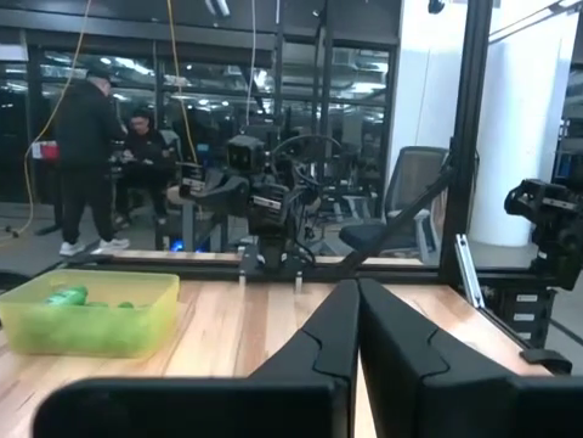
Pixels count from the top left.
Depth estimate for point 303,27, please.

4.19 m.

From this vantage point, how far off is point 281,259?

0.77 m.

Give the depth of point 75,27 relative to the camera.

4.27 m.

